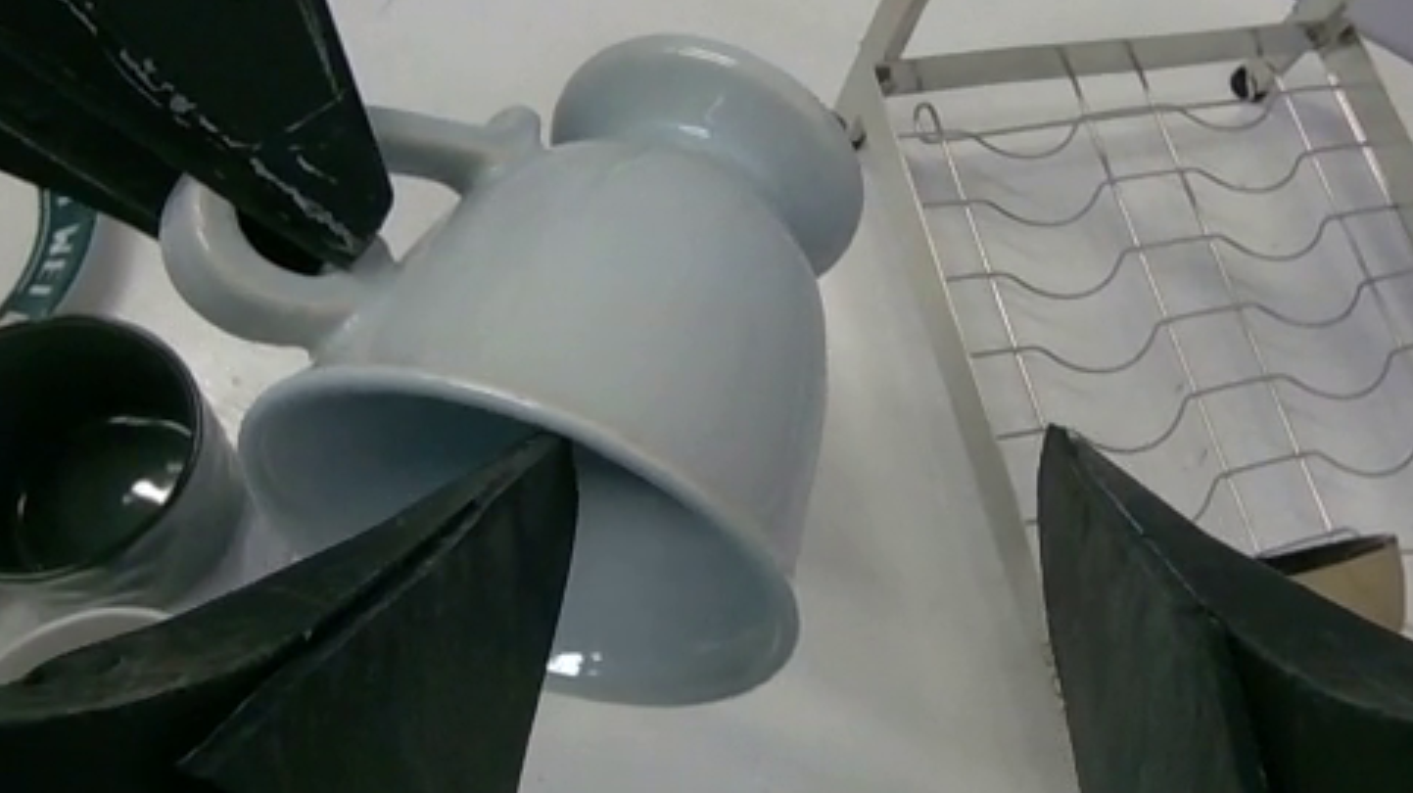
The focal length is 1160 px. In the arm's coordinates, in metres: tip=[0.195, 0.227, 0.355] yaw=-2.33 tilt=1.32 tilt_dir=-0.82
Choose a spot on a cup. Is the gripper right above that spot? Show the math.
Cup: at (615, 295)
Where the gripper would land: (785, 492)
Gap right in the picture ≈ -0.026 m
Gap up in the picture ≈ 0.023 m
Picture right, in the arm's axes = (cos(yaw), sin(yaw)) = (cos(-2.33), sin(-2.33)) = (-0.688, -0.725)
Picture up, in the arm's axes = (-sin(yaw), cos(yaw)) = (0.725, -0.688)
Move = gap right × picture right + gap up × picture up = -0.026 × (-0.688, -0.725) + 0.023 × (0.725, -0.688) = (0.035, 0.003) m
New position = tip + move = (0.195, 0.227) + (0.035, 0.003) = (0.230, 0.230) m
Length of the move = √(0.035² + 0.003²) = 0.035 m
Lined up (within 0.02 m)? 0.035 ≥ 0.02, so no
